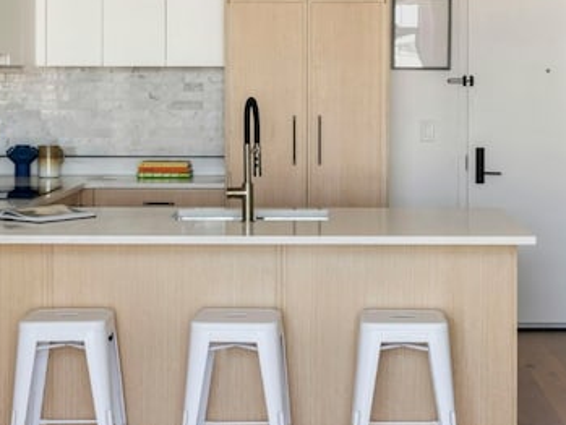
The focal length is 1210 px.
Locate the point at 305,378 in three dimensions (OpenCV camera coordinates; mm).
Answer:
(83, 607, 4451)

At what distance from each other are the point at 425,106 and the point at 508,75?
19.3 inches

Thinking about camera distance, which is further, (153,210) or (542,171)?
(542,171)

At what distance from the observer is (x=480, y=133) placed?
6683mm

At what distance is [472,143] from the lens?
21.9 feet

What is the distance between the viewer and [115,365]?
14.4 feet

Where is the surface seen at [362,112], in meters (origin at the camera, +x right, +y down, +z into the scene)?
(0.40, -0.51, 6.16)

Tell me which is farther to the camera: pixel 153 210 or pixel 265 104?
pixel 265 104

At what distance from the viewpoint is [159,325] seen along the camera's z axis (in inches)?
175

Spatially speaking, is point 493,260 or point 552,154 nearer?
point 493,260

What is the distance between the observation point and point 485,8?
6.61 m

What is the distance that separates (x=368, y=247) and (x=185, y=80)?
2.69 m

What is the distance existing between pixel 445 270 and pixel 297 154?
1927mm

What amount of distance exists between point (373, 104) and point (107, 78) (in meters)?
1.62

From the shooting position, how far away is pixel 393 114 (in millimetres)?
6647

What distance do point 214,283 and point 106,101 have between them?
8.77 feet

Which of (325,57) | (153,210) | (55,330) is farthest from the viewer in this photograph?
(325,57)

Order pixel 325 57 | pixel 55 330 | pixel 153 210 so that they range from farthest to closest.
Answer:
pixel 325 57 > pixel 153 210 > pixel 55 330

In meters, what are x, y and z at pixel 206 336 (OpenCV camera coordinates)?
(-0.25, 0.41, 4.04)

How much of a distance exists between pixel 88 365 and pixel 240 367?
60cm

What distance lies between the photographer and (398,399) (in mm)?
4422

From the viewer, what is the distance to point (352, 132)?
6.17 metres

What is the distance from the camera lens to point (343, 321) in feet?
14.6
